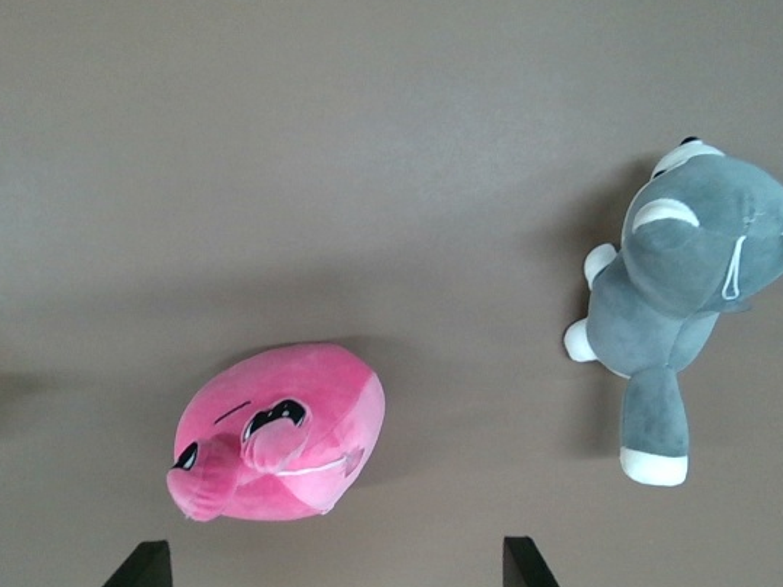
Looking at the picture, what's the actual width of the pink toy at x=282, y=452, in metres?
0.160 metres
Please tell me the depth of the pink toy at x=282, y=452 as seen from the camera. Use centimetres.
36.5 centimetres
